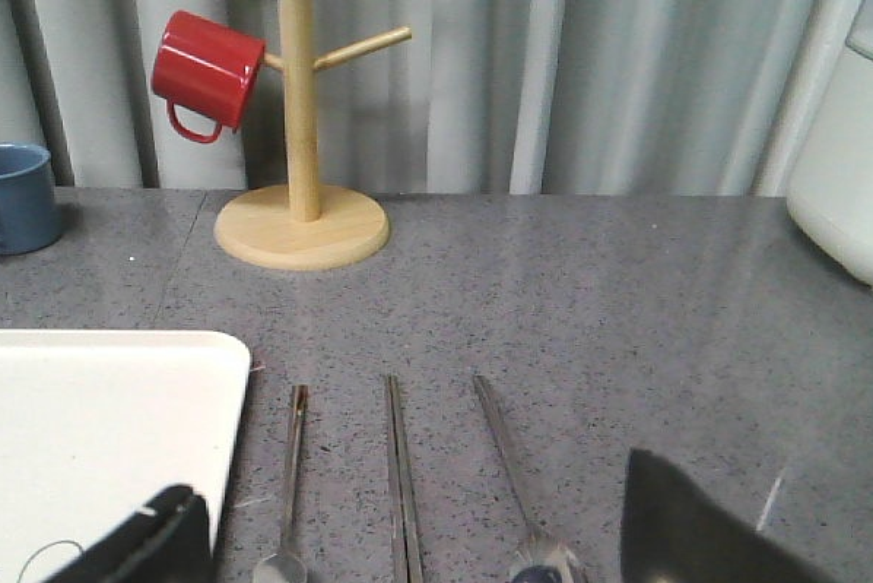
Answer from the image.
What's the left/right, up/down, in/out move that gets the jaws onto the fork?
Answer:
6.1 cm left, 14.6 cm down, 16.8 cm forward
